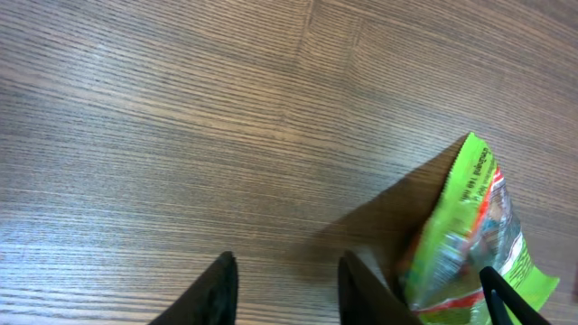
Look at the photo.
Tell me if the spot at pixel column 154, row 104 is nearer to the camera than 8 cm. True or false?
False
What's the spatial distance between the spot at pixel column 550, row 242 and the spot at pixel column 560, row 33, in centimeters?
20.0 cm
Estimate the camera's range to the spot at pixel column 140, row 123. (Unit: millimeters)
179 mm
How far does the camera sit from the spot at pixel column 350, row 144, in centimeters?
21.7 cm
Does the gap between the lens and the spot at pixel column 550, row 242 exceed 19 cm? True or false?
True
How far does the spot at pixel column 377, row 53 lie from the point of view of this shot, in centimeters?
20.7 cm
